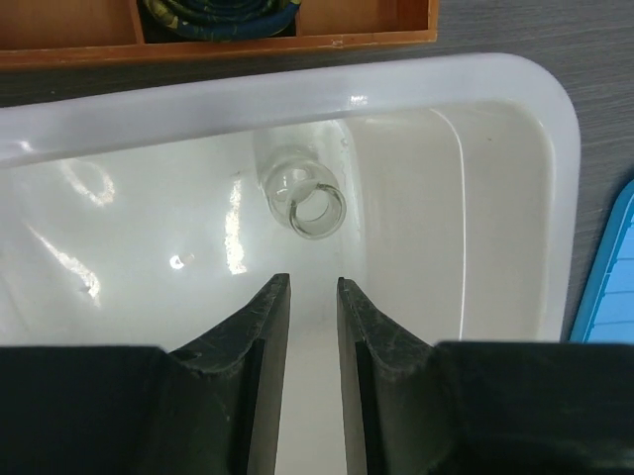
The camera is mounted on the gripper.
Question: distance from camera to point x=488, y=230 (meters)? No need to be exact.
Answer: 0.18 meters.

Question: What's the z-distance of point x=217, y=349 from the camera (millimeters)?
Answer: 78 millimeters.

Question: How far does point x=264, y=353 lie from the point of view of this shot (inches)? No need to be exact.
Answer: 3 inches.

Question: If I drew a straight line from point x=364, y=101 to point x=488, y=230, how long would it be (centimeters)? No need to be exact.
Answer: 10 centimeters.

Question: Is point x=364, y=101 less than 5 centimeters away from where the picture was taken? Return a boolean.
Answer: False

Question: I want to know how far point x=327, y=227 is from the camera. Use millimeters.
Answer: 226 millimeters.

